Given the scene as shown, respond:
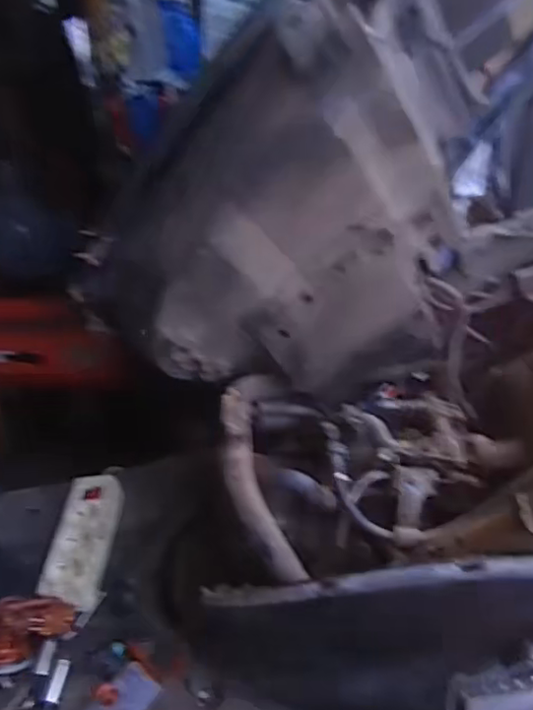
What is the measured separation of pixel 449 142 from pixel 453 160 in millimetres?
29

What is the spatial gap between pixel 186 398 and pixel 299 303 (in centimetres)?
36.6

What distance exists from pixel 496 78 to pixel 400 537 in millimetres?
523

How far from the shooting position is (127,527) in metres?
0.762

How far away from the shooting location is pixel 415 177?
0.571 meters

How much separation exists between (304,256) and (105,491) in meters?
0.410

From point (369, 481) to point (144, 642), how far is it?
0.972 feet

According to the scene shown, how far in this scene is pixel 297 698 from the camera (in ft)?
1.594

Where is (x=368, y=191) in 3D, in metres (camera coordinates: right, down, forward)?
(0.085, -0.132, 0.554)

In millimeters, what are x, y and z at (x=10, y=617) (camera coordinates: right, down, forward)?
(-257, 266, 566)

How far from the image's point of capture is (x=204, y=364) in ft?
2.048

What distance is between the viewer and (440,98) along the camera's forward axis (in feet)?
2.171

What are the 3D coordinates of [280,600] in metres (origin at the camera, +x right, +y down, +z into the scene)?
(0.011, 0.205, 0.482)

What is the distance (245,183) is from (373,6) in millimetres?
186

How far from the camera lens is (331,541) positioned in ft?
1.762

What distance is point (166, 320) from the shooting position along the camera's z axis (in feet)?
1.924

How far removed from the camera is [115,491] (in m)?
0.782

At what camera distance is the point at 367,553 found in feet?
1.811
